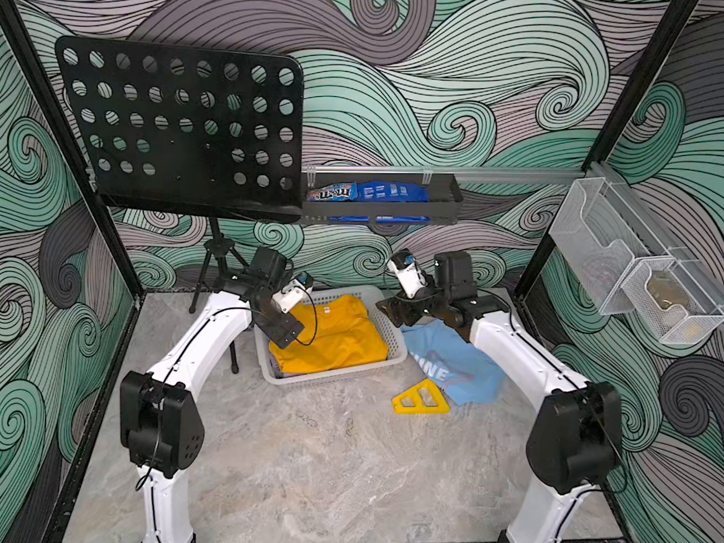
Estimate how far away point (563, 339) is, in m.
1.091
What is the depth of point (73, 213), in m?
0.963
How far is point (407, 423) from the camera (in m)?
0.959
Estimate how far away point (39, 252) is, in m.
0.837
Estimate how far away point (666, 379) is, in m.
0.780
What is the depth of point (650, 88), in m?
0.811
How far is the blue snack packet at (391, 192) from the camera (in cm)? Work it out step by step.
Endpoints: (353, 192), (429, 192)
Actual span ≈ 18.6 cm
Span in the image = 429 - 353 = 76 px
Focal length ≈ 410 px
Depth = focal length × actual span / span in the image = 410 × 18.6 / 76 = 100.3 cm
